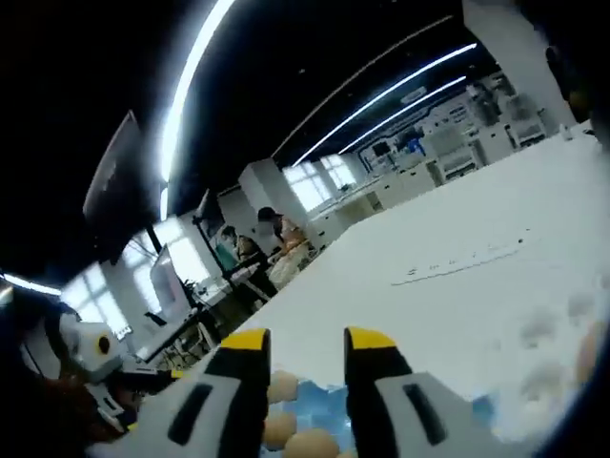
- How far away from the viewer does the point at (319, 382) sit in feet? Format: JSON
- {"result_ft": 0.7}
- What distance is the point at (402, 191) from the camera at in feet? Format: JSON
- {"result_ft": 7.3}
- I want to know how far the point at (190, 260) is from the point at (411, 134). [feet] Format: JSON
- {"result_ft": 20.0}
- Can you tell me which is farther away, the point at (411, 134) or the point at (212, 330)? Format: JSON
- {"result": "point at (411, 134)"}
